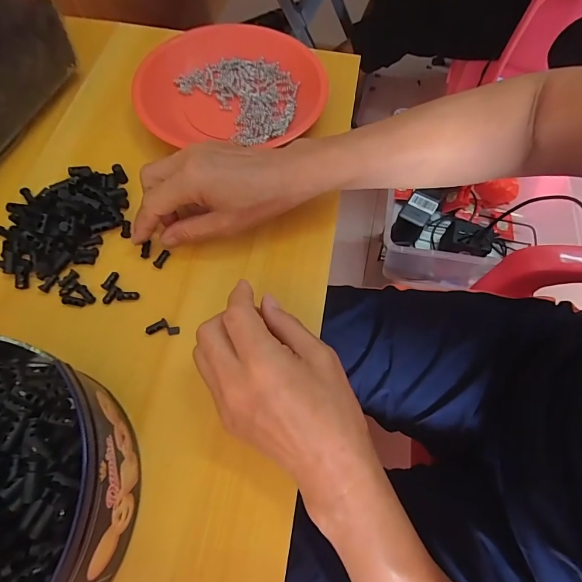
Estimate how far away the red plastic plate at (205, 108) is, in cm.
40.4
